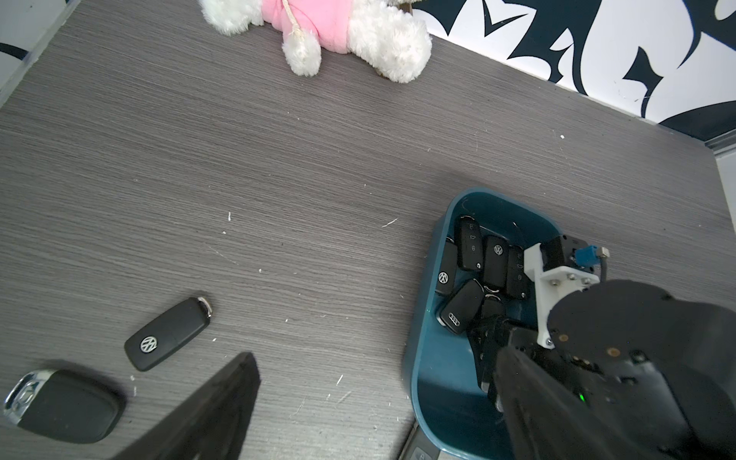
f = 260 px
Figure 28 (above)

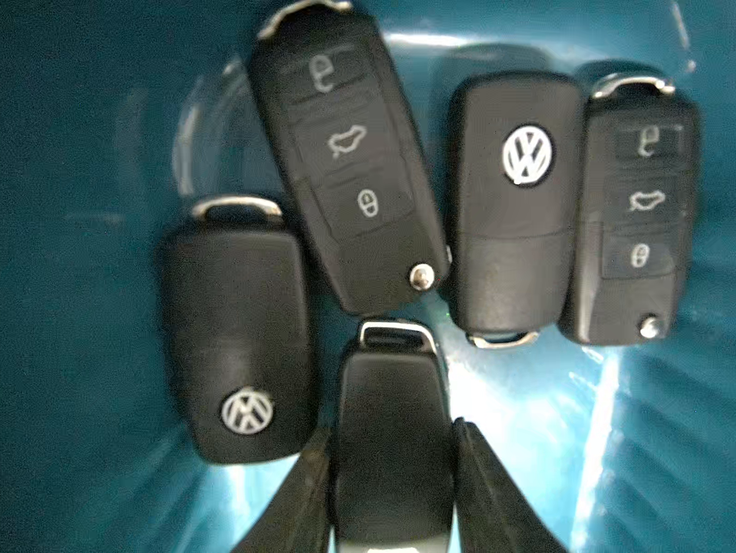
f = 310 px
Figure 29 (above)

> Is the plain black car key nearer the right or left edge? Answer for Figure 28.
Left.
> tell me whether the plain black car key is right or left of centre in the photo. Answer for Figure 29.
Right.
